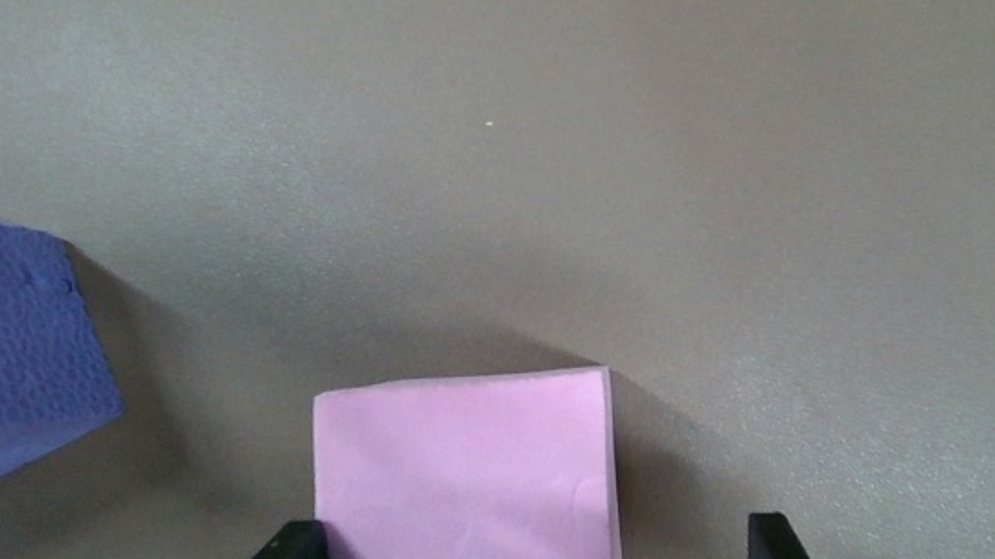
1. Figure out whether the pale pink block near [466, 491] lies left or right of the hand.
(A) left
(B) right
(A) left
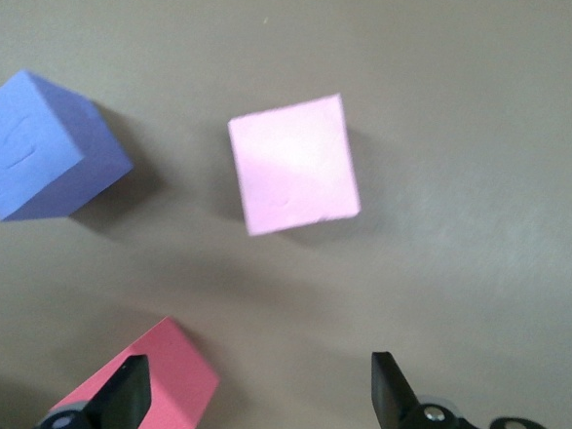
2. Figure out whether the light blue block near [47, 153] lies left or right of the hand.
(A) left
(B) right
(A) left
